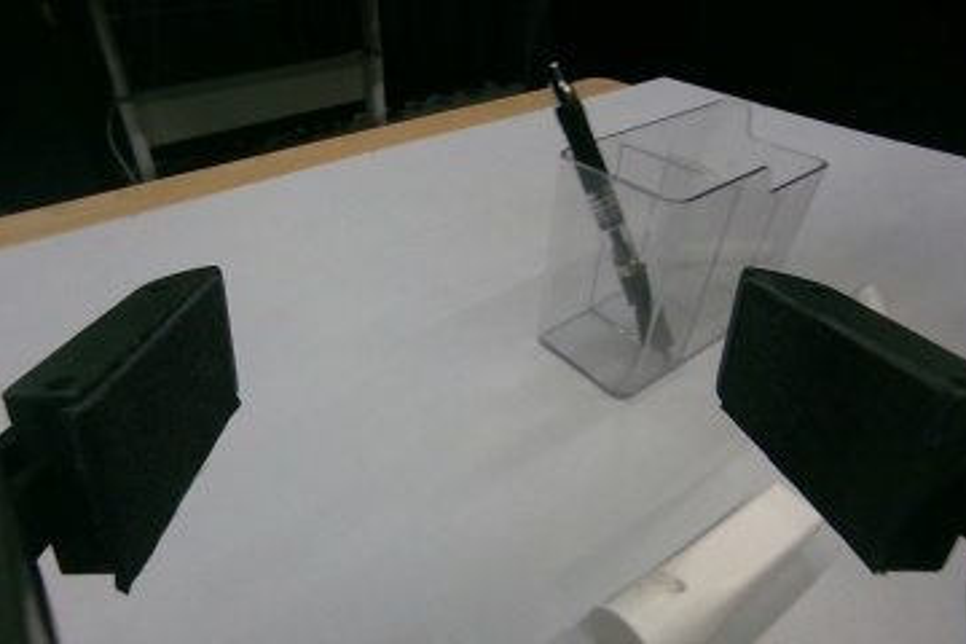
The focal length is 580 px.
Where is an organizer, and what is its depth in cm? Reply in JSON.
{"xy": [677, 256], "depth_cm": 22.7}
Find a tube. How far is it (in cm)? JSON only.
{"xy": [712, 570], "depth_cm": 18.4}
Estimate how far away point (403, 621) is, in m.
0.195
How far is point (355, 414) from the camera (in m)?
0.270
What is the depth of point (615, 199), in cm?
22.9
